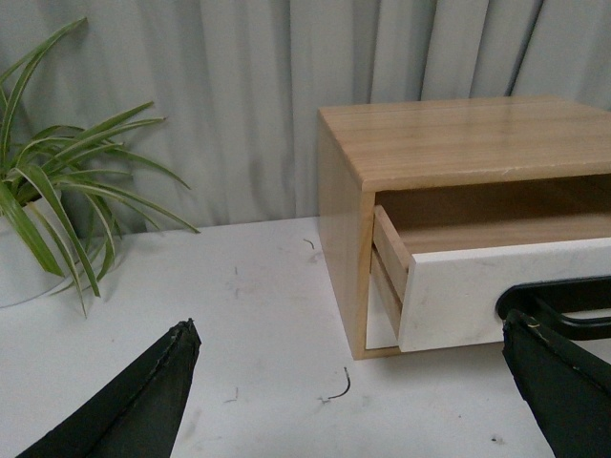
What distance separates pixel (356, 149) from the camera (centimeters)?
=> 36.0
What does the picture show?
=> A wooden cabinet with its white-fronted drawer pulled open stands on a white surface, with a leafy potted plant to the left, a grey curtain behind and dark gripper fingers in the foreground.
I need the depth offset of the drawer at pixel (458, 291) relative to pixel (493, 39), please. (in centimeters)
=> -29.8
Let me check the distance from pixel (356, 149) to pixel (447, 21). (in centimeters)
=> 29.2
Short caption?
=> Open drawer beside a potted plant
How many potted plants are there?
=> There is one potted plant.
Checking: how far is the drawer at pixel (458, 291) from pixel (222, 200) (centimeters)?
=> 48.0
